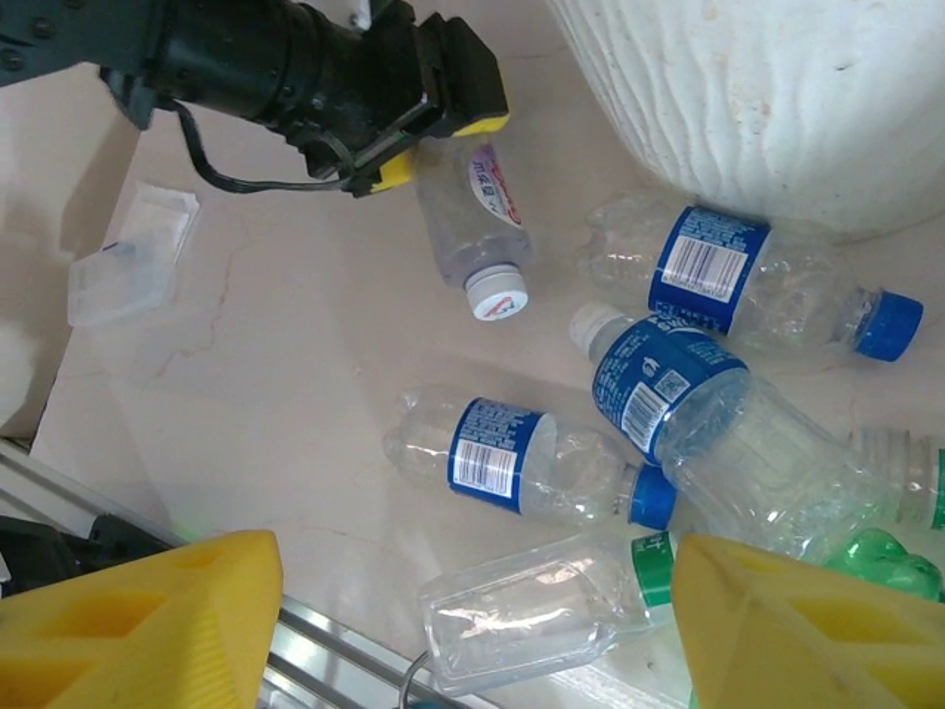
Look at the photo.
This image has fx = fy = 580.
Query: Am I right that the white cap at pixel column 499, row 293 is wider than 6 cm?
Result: nope
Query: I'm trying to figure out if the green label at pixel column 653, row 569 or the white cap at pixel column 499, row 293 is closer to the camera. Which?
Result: green label
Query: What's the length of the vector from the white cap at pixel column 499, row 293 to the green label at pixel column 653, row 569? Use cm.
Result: 15.9
